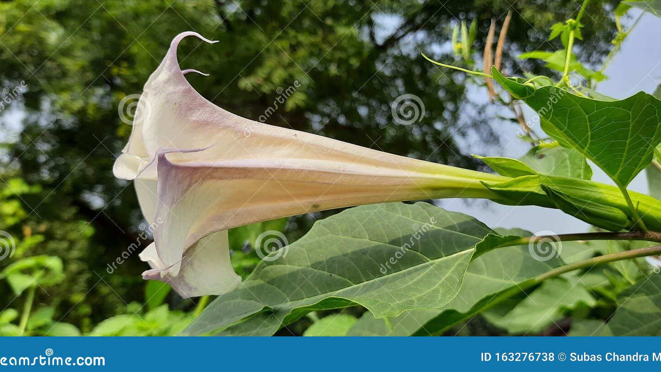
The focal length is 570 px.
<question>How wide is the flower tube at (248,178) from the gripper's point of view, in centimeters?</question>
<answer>About 7.9 centimeters.</answer>
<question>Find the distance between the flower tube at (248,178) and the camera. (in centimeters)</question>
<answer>About 17.3 centimeters.</answer>
